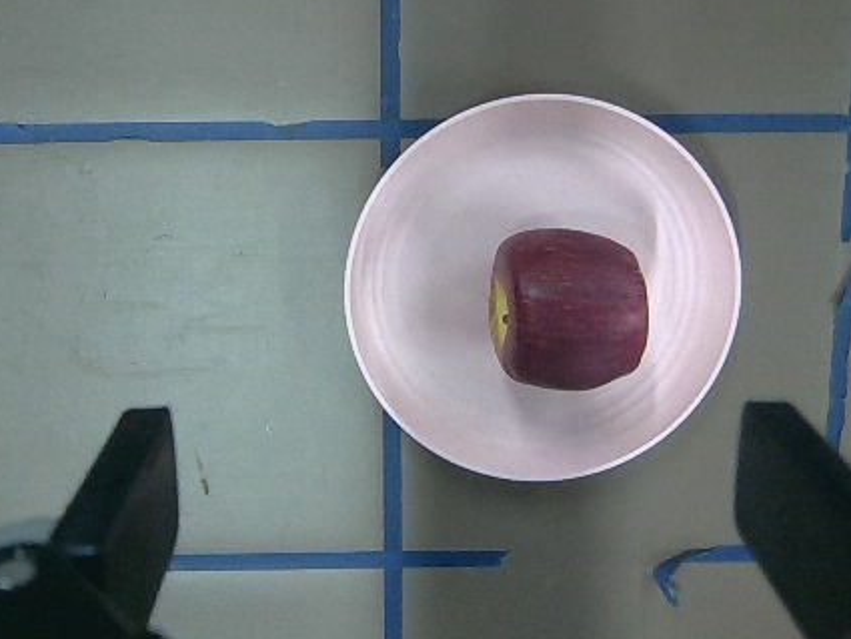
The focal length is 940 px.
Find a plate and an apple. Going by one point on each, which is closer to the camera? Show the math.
Plate: at (515, 165), depth ≈ 47.9 cm
Apple: at (567, 287), depth ≈ 41.3 cm
Compare the depths: 41.3 < 47.9
Closer to the camera: apple
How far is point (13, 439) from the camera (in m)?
0.506
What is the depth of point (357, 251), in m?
0.464
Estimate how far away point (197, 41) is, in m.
0.473
